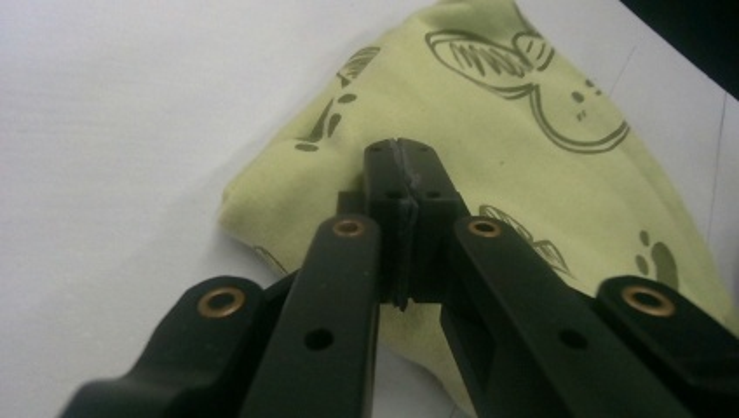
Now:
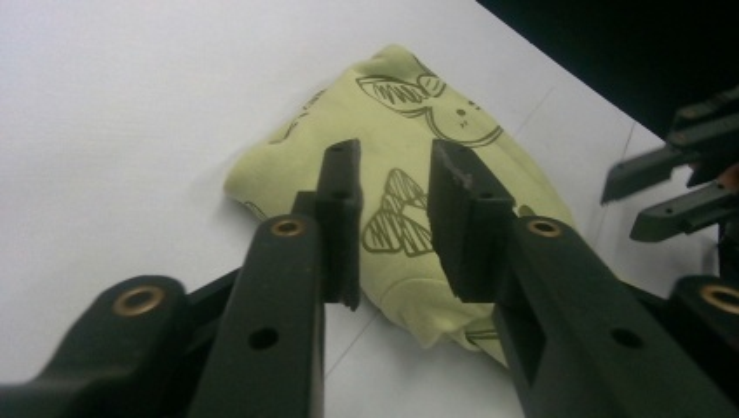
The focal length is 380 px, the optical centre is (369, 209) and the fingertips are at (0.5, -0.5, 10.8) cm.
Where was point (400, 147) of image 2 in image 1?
[492, 144]
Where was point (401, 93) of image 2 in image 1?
[494, 59]
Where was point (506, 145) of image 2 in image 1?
[633, 151]
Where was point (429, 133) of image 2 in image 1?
[534, 125]
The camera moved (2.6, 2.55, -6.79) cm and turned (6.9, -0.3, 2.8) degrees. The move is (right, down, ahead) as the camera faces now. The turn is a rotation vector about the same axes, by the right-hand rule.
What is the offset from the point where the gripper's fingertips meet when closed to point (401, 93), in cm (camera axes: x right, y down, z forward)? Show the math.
In image 1: (494, 59)
Lens distortion: small
Corrected for the turn = (494, 59) rotated by (-6.9, 0.3, -2.8) degrees = (485, 104)
Parallax in x = 485 - 401 = 84 px
Pixels from centre = 485 - 369 = 116 px
Depth = (focal length × move right - pixels from centre × move ahead) / parallax = (380 × 2.6 - 116 × (-6.79)) / 84 = (988 - (-787.64)) / 84 = 1775.64 / 84 = 21.1 cm
Right of the camera = (x - centre x) × depth / focal length = (401 - 369) × 21.1 / 380 = 1.8 cm
Down from the camera = (y - centre y) × depth / focal length = (93 - 209) × 21.1 / 380 = -6.4 cm
From the fingertips = (right, down, depth) - fingertips = (1.8, -6.4, 21.1) - (0.5, -0.5, 10.8) = (1.3, -5.9, 10.3) cm
Between the fingers? no
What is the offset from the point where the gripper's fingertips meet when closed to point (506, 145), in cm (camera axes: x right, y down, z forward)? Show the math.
In image 1: (633, 151)
Lens distortion: small
Corrected for the turn = (633, 151) rotated by (-6.9, 0.3, -2.8) degrees = (630, 184)
Parallax in x = 630 - 506 = 124 px
Pixels from centre = 630 - 369 = 261 px
Depth = (focal length × move right - pixels from centre × move ahead) / parallax = (380 × 2.6 - 261 × (-6.79)) / 124 = (988 - (-1772.19)) / 124 = 2760.19 / 124 = 22.3 cm
Right of the camera = (x - centre x) × depth / focal length = (506 - 369) × 22.3 / 380 = 8.0 cm
Down from the camera = (y - centre y) × depth / focal length = (145 - 209) × 22.3 / 380 = -3.8 cm
From the fingertips = (right, down, depth) - fingertips = (8.0, -3.8, 22.3) - (0.5, -0.5, 10.8) = (7.5, -3.3, 11.5) cm
Between the fingers? no
